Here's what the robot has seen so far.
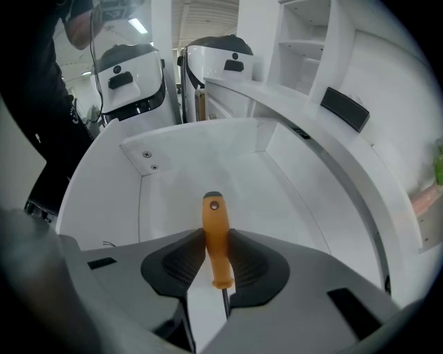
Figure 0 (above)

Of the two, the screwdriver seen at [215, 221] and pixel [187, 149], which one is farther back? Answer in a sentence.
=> Measured from the camera, the farther of the screwdriver seen at [215, 221] and pixel [187, 149] is pixel [187, 149].
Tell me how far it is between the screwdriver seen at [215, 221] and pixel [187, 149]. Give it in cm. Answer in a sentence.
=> In the real scene, the screwdriver seen at [215, 221] and pixel [187, 149] are separated by 12.9 centimeters, point to point.
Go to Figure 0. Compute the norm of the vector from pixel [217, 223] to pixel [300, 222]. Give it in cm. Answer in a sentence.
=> The Euclidean distance from pixel [217, 223] to pixel [300, 222] measures 14.5 centimeters.
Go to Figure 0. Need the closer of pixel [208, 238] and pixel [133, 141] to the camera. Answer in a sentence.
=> In the depth comparison of pixel [208, 238] and pixel [133, 141], the closer one is pixel [208, 238].
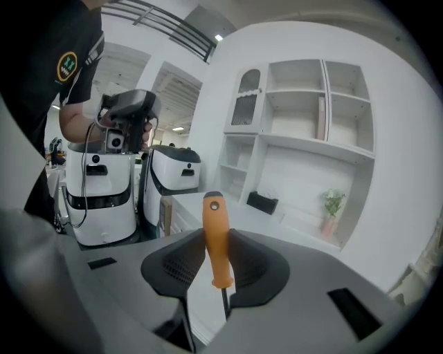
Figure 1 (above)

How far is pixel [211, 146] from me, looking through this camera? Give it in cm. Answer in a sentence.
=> Looking through the camera, pixel [211, 146] is about 125.4 centimeters away.
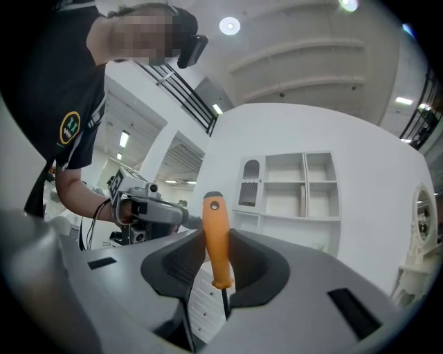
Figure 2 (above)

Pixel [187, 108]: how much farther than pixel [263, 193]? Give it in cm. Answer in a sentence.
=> The depth offset of pixel [187, 108] relative to pixel [263, 193] is 103.3 centimeters.
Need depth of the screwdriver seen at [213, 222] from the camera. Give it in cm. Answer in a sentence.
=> The estimated depth of the screwdriver seen at [213, 222] from the camera is 10.2 centimeters.
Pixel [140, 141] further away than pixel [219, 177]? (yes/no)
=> yes
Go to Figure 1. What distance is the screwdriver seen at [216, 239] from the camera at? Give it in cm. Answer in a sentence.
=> The screwdriver seen at [216, 239] sits 10.0 centimeters from the camera.
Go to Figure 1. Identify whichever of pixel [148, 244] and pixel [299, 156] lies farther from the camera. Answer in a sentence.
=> When pixel [148, 244] and pixel [299, 156] are compared by camera distance, the farther is pixel [299, 156].
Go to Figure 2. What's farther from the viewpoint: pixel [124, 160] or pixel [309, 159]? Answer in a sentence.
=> Between pixel [124, 160] and pixel [309, 159], the object deeper in the scene is pixel [124, 160].
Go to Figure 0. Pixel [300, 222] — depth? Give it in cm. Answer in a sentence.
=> From the lens, pixel [300, 222] is about 14.1 centimeters away.
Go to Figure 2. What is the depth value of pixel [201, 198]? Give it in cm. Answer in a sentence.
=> From the lens, pixel [201, 198] is about 171.1 centimeters away.
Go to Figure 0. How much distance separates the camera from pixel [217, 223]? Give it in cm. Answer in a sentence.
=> The photo places pixel [217, 223] at a depth of 10.3 centimeters.
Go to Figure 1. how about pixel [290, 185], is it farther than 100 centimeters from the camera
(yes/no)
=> no
